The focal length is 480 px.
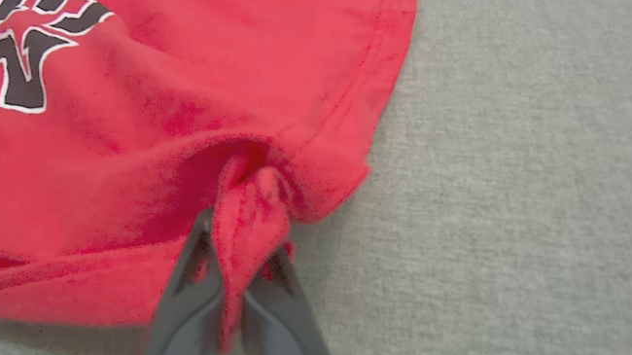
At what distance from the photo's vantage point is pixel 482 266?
150 mm

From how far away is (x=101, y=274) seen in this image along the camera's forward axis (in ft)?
0.419

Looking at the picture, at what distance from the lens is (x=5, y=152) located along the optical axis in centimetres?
17.2

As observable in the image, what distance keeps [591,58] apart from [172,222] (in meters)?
0.193

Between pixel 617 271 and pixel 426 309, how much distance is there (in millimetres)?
59

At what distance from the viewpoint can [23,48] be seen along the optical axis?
7.90 inches

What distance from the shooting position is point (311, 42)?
0.217 m

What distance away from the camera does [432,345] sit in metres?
0.133

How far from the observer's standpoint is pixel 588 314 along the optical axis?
14.2cm

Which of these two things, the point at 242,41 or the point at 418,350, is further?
the point at 242,41

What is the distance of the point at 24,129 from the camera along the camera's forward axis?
0.584 feet

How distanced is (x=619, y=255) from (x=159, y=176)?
140 millimetres

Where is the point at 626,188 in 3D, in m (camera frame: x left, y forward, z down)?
(-0.102, 0.173, 0.004)

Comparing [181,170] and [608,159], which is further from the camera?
[608,159]

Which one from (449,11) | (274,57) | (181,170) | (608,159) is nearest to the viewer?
(181,170)

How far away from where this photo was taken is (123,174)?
142 mm

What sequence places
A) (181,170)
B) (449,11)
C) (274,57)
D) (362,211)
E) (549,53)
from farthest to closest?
(449,11)
(549,53)
(274,57)
(362,211)
(181,170)

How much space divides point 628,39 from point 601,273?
140 mm

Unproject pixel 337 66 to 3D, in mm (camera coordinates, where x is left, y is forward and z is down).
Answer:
(-8, 206, -47)

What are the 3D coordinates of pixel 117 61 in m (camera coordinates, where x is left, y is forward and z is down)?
(0.080, 0.184, -0.047)

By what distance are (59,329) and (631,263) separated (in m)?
0.172

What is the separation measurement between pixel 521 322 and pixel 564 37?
154 millimetres

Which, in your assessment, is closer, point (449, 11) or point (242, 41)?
point (242, 41)
